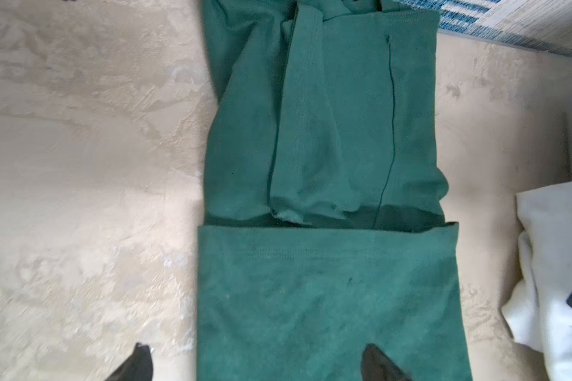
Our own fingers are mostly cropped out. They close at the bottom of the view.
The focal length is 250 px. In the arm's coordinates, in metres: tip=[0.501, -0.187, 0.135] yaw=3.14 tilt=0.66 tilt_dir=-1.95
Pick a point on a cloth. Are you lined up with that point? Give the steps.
Cloth: at (330, 306)
Going straight down, the gripper lands at: (218, 304)
Gap right in the image ≈ 0.098 m
Gap up in the image ≈ -0.008 m
Image right, in the arm's axes = (cos(yaw), sin(yaw)) = (cos(3.14), sin(3.14)) = (-1.000, 0.002)
Image up, in the arm's axes = (-sin(yaw), cos(yaw)) = (-0.002, -1.000)
Move = gap right × image right + gap up × image up = 0.098 × (-1.000, 0.002) + (-0.008) × (-0.002, -1.000) = (-0.098, 0.008) m
New position = tip + move = (0.501, -0.187) + (-0.098, 0.008) = (0.403, -0.179) m
Distance to move = √((-0.098)² + 0.008²) = 0.098 m
Lined up (within 0.02 m)? 0.098 ≥ 0.02, so no
